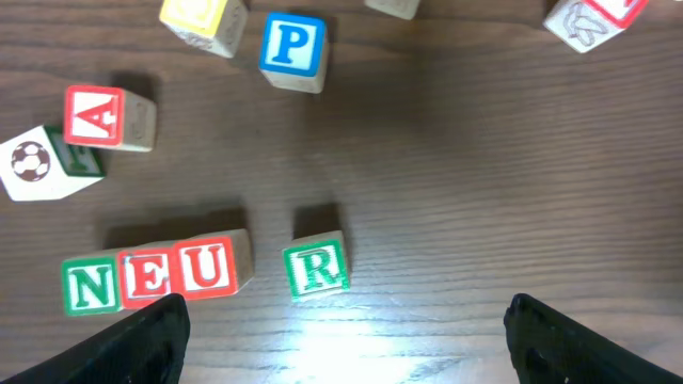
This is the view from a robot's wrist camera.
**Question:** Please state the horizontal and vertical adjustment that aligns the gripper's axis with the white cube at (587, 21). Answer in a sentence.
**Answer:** Jog 12.5 centimetres to the right and 7.3 centimetres up.

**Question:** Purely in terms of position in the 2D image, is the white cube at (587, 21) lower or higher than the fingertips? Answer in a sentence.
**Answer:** The white cube at (587, 21) is higher in the 2D image.

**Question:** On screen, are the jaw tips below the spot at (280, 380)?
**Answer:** No.

